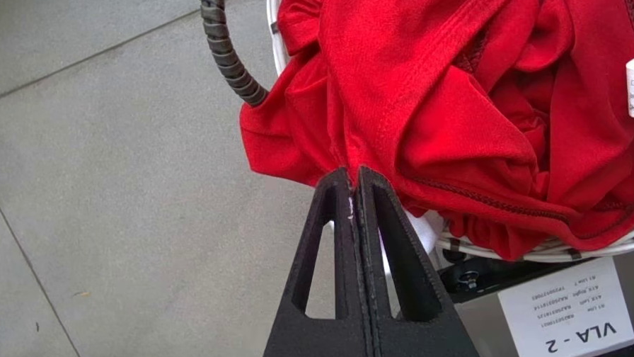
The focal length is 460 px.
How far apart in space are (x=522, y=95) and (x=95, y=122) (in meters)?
0.573

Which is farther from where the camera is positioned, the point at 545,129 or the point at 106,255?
the point at 106,255

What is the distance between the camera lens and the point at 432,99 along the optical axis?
20.7 centimetres

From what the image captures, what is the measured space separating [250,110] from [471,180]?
13.3 centimetres

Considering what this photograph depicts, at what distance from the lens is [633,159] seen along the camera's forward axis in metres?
0.251

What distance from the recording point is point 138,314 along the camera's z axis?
0.694m

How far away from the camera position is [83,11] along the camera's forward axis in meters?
0.607

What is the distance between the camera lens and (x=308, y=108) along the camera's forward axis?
25.5 cm

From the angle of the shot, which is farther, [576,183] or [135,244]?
[135,244]

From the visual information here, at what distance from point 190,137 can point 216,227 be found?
0.437 ft

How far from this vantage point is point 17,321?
699mm

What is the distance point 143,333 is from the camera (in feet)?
2.300

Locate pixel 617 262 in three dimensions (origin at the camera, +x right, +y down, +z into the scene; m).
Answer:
(0.260, 0.073, 0.395)

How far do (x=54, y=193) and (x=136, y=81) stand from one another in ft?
0.673

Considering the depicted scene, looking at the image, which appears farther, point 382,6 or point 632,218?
point 632,218

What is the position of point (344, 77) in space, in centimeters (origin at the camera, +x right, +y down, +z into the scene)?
(1.3, -4.7, 21.9)

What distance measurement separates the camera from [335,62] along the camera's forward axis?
0.220 metres
